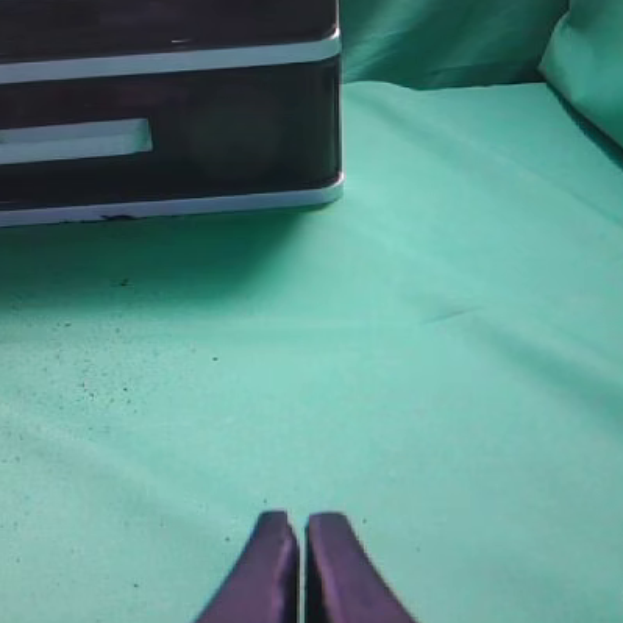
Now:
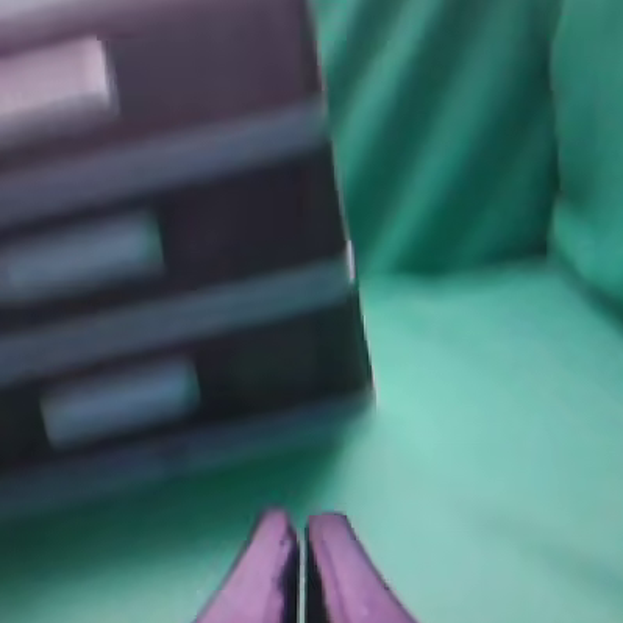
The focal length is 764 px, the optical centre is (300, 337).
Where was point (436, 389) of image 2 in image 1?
[406, 199]
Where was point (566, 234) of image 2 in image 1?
[564, 53]
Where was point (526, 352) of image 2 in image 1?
[505, 171]
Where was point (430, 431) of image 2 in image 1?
[395, 240]
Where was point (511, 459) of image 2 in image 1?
[474, 275]
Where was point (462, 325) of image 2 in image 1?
[441, 137]
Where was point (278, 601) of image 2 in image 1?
on the gripper
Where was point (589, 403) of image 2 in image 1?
[562, 228]
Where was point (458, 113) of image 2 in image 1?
out of view
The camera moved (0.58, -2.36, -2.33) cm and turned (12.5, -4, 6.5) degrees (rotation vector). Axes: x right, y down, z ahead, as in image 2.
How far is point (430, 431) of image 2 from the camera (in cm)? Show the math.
Same point in image 1: (395, 240)
Lens distortion: small
Without the rotation = (395, 240) rotated by (-12.5, 4, -6.5) degrees = (447, 394)
Parallax in y = 394 - 431 = -37 px
Pixels from centre = 394 - 337 = 57 px
Depth = (focal length * move down - pixels from centre * move ahead) / parallax = (764 * (-2.36) - 57 * (-2.33)) / (-37) = (-1803.04 - (-132.81)) / (-37) = -1670.23 / (-37) = 45.1 cm
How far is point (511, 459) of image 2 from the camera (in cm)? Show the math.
Same point in image 1: (474, 275)
Lens distortion: small
Without the rotation = (474, 275) rotated by (-12.5, 4, -6.5) degrees = (533, 420)
Parallax in y = 420 - 459 = -39 px
Pixels from centre = 420 - 337 = 83 px
Depth = (focal length * move down - pixels from centre * move ahead) / parallax = (764 * (-2.36) - 83 * (-2.33)) / (-39) = (-1803.04 - (-193.39)) / (-39) = -1609.65 / (-39) = 41.3 cm
